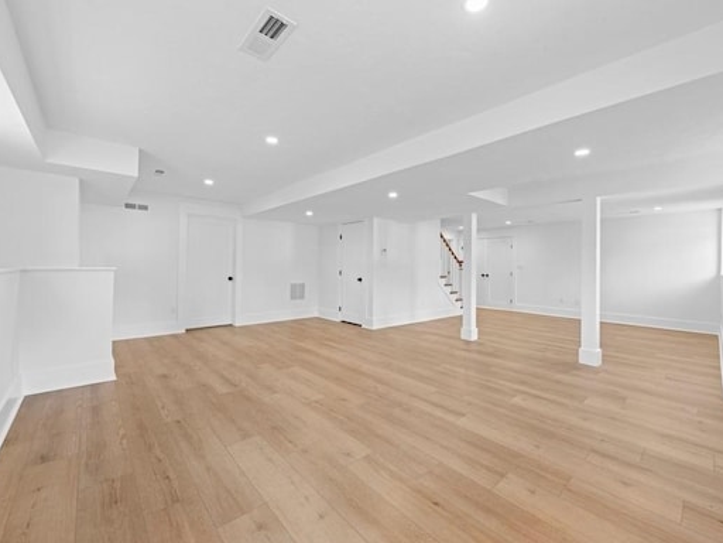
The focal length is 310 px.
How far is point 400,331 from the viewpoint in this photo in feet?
20.3

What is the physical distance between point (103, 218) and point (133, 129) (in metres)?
3.03

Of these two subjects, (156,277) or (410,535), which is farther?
(156,277)

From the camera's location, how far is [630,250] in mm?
6781

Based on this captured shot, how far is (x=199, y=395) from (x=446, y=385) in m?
2.46

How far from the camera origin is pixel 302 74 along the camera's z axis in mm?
2131

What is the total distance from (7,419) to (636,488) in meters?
4.36

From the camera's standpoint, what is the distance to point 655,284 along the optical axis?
6.42 m

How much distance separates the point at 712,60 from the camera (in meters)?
1.57

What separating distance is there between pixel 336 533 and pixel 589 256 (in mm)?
4366

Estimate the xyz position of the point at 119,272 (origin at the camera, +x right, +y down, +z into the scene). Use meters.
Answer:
(-4.04, 0.00, 5.37)

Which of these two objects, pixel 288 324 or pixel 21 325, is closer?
pixel 21 325

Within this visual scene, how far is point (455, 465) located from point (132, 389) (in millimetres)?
3126

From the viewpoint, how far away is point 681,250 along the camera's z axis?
615cm

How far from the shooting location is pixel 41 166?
3284mm

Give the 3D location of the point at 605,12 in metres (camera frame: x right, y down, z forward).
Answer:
(1.22, -1.30, 1.51)

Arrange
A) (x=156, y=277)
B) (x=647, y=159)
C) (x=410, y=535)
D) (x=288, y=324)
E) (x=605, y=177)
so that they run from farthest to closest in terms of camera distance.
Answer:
(x=288, y=324) > (x=156, y=277) > (x=605, y=177) > (x=647, y=159) > (x=410, y=535)

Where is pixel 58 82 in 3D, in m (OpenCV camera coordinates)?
(-2.18, -1.36, 2.31)

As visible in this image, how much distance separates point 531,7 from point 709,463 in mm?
2930

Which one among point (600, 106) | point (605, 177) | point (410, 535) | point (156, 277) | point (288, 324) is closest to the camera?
point (410, 535)

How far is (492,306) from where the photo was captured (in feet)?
30.4

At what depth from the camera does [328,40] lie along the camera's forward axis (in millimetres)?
1797
